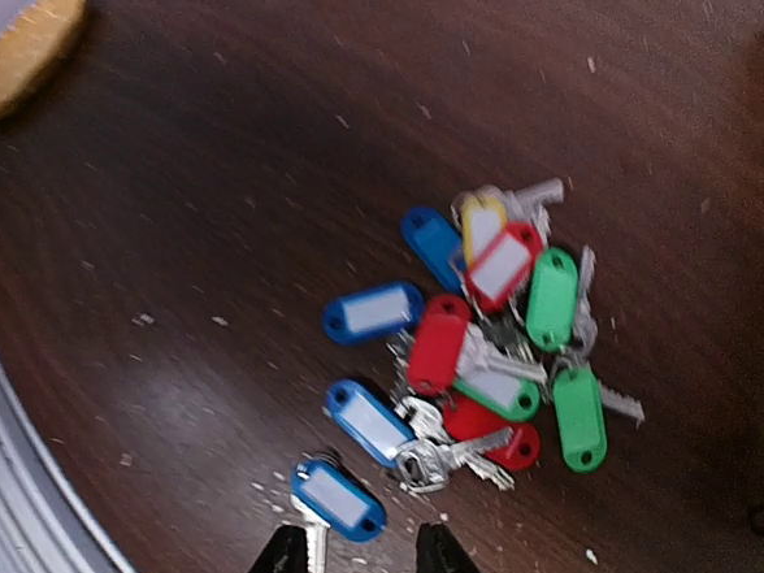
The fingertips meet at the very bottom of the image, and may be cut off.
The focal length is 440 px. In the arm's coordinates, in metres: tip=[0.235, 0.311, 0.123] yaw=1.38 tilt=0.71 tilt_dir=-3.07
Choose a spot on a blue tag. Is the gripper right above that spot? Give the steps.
Blue tag: pixel (433, 239)
Spot straight below the gripper: (409, 486)
Offset right in the picture ≈ 0.016 m
Offset up in the picture ≈ 0.115 m
Picture right, in the arm's axes = (cos(yaw), sin(yaw)) = (cos(1.38), sin(1.38)) = (0.190, 0.982)
Picture up, in the arm's axes = (-sin(yaw), cos(yaw)) = (-0.982, 0.190)
Move = offset right * picture right + offset up * picture up = 0.016 * (0.190, 0.982) + 0.115 * (-0.982, 0.190) = (-0.110, 0.038) m
Target = tip + move = (0.235, 0.311) + (-0.110, 0.038) = (0.125, 0.349) m
Length of the move = sqrt((-0.110)^2 + 0.038^2) = 0.116 m
Lined up (within 0.02 m)? 0.116 >= 0.02, so no
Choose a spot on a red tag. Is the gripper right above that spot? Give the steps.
Red tag: pixel (439, 338)
Spot straight below the gripper: (409, 486)
Offset right in the picture ≈ 0.017 m
Offset up in the picture ≈ 0.065 m
Picture right, in the arm's axes = (cos(yaw), sin(yaw)) = (cos(1.38), sin(1.38)) = (0.190, 0.982)
Picture up, in the arm's axes = (-sin(yaw), cos(yaw)) = (-0.982, 0.190)
Move = offset right * picture right + offset up * picture up = 0.017 * (0.190, 0.982) + 0.065 * (-0.982, 0.190) = (-0.061, 0.029) m
Target = tip + move = (0.235, 0.311) + (-0.061, 0.029) = (0.174, 0.340) m
Length of the move = sqrt((-0.061)^2 + 0.029^2) = 0.068 m
Lined up (within 0.02 m)? 0.068 >= 0.02, so no
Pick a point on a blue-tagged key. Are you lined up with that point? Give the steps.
Blue-tagged key: pixel (355, 409)
Spot straight below the gripper: (409, 486)
Offset right in the picture ≈ -0.023 m
Offset up in the picture ≈ 0.036 m
Picture right, in the arm's axes = (cos(yaw), sin(yaw)) = (cos(1.38), sin(1.38)) = (0.190, 0.982)
Picture up, in the arm's axes = (-sin(yaw), cos(yaw)) = (-0.982, 0.190)
Move = offset right * picture right + offset up * picture up = -0.023 * (0.190, 0.982) + 0.036 * (-0.982, 0.190) = (-0.040, -0.016) m
Target = tip + move = (0.235, 0.311) + (-0.040, -0.016) = (0.195, 0.295) m
Length of the move = sqrt((-0.040)^2 + (-0.016)^2) = 0.043 m
Lined up (within 0.02 m)? 0.043 >= 0.02, so no
